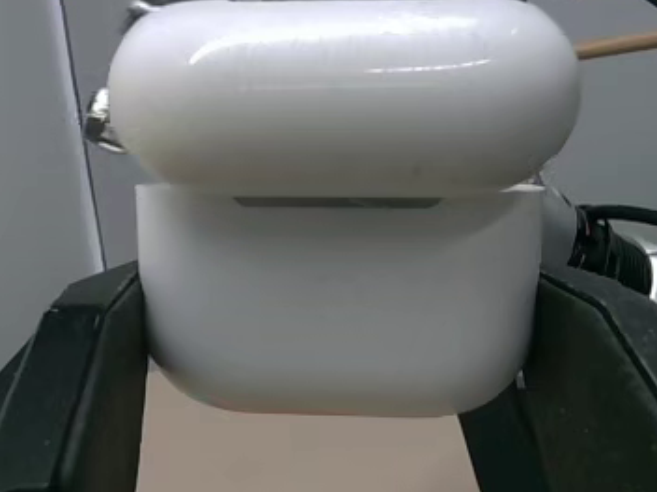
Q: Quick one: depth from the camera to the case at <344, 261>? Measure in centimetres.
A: roughly 9 cm
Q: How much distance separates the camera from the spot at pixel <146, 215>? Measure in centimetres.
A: roughly 9 cm
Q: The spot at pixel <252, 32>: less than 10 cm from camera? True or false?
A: true
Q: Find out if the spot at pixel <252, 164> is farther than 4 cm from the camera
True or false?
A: true
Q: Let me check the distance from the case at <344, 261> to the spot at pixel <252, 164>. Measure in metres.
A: roughly 0.02 m
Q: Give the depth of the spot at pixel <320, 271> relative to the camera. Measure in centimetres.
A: roughly 9 cm
